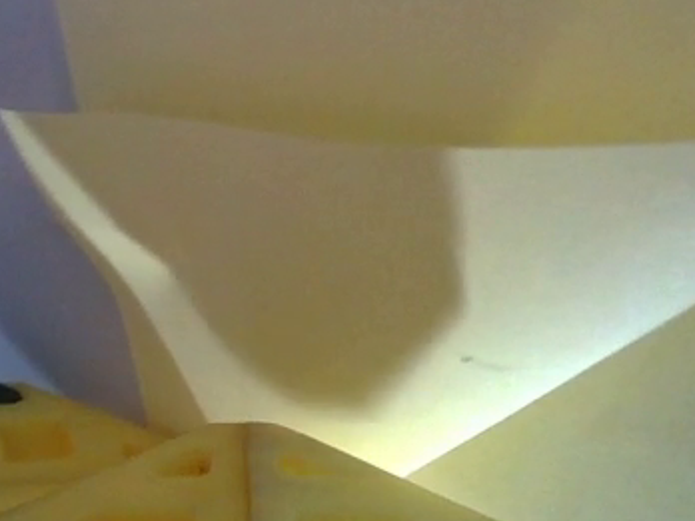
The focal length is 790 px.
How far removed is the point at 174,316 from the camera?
0.370 feet

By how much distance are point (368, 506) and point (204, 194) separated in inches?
1.74

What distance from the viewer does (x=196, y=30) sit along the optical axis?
0.089 metres

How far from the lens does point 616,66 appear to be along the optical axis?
0.069 m

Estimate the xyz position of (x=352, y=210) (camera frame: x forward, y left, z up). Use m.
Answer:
(0.089, 0.000, 0.006)

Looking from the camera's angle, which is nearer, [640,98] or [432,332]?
[640,98]

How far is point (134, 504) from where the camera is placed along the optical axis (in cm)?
7.2

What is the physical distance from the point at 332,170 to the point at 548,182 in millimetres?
24

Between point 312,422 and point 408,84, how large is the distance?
49 mm

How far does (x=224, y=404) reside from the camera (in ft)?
0.378

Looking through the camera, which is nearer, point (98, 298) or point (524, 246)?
point (524, 246)

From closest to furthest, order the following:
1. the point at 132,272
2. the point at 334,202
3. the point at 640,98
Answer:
the point at 640,98, the point at 334,202, the point at 132,272

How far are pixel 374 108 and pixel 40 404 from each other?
0.245ft

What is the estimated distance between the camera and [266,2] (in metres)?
0.083

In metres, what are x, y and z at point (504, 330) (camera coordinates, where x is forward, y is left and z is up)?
(0.086, -0.016, -0.007)

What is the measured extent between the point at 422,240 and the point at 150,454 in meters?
0.036

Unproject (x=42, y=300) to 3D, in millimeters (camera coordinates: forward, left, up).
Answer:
(129, 52, -7)

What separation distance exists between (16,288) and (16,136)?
1.20 inches

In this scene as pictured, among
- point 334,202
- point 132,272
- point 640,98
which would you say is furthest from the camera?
point 132,272

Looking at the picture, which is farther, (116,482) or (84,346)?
(84,346)

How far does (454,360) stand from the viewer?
9.1 centimetres

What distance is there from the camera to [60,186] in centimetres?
11.4

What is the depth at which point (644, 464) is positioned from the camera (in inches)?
3.33
